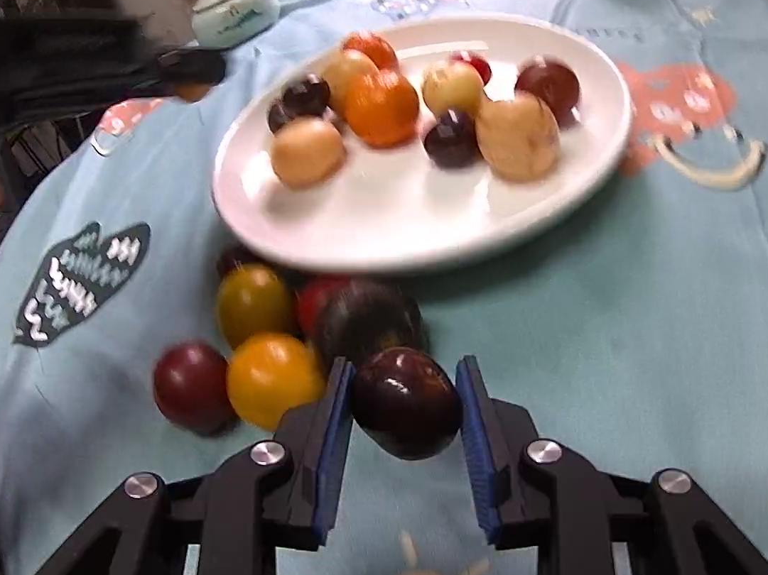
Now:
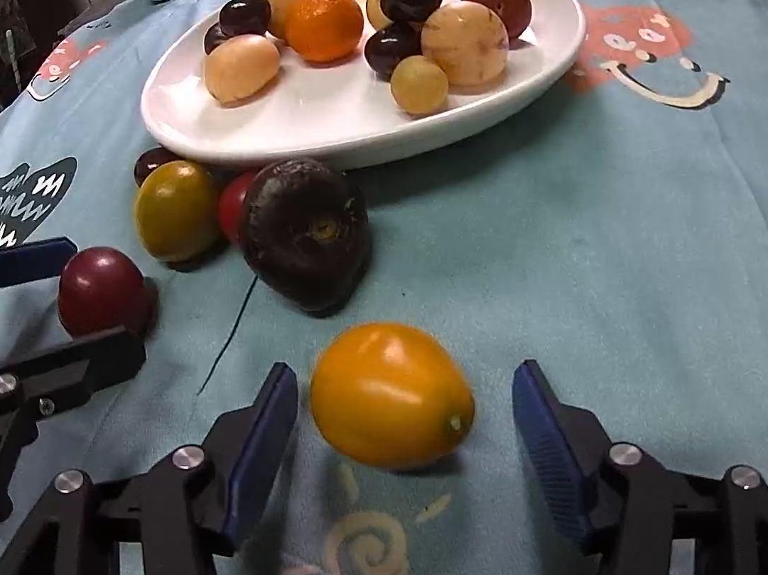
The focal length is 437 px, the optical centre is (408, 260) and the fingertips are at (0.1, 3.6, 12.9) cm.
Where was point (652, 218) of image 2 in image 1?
[687, 313]
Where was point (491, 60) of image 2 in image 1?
[541, 155]
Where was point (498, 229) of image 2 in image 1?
[548, 334]
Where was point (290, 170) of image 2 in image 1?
[358, 299]
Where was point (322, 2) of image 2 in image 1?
[380, 89]
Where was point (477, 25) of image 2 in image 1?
[527, 121]
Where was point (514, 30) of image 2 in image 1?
[563, 114]
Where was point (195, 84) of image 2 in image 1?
[261, 161]
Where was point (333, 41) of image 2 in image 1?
[392, 127]
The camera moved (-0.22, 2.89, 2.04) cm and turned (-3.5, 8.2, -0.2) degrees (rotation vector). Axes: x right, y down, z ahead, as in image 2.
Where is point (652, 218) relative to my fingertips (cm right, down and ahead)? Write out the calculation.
In image 1: (687, 313)
Lens distortion: too large to triangulate
Depth by eye ≈ 14.8 cm
Right of the camera ≈ 9.3 cm
Down from the camera ≈ -1.6 cm
Offset = (right, down, depth) - fingertips = (9.3, -1.6, 14.8) - (0.1, 3.6, 12.9) = (9.2, -5.2, 1.9) cm
If I closed now, would that point be between the fingertips? no
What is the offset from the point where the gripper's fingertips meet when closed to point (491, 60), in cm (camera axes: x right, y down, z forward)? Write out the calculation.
In image 1: (541, 155)
Lens distortion: too large to triangulate
Depth by eye ≈ 18.3 cm
Right of the camera ≈ 3.8 cm
Down from the camera ≈ -9.2 cm
Offset = (right, down, depth) - fingertips = (3.8, -9.2, 18.3) - (0.1, 3.6, 12.9) = (3.7, -12.8, 5.4) cm
If I closed now, would that point be between the fingertips? no
